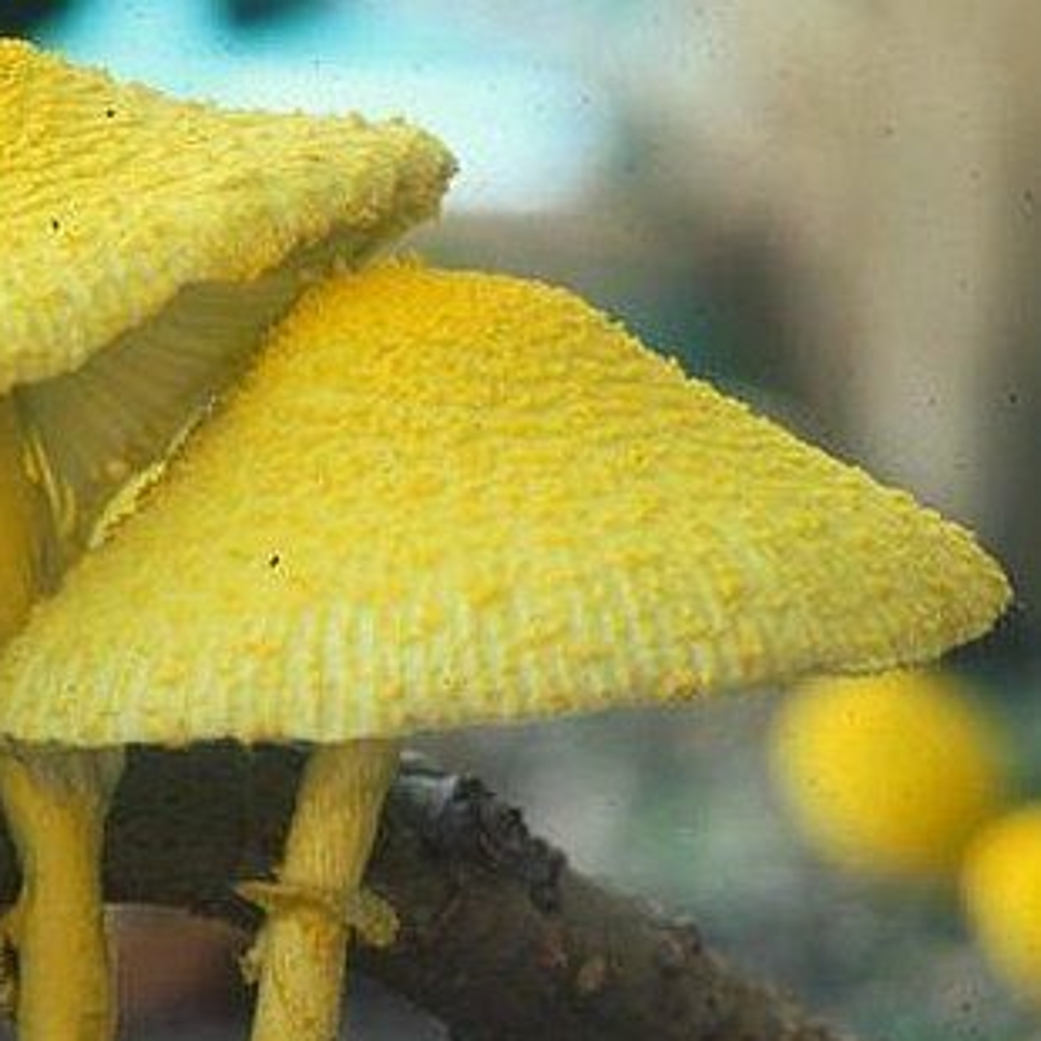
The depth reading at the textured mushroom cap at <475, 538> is 175 millimetres.
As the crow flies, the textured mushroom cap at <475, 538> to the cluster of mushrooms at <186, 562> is 13 millimetres.
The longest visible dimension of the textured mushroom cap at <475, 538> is 39 millimetres.
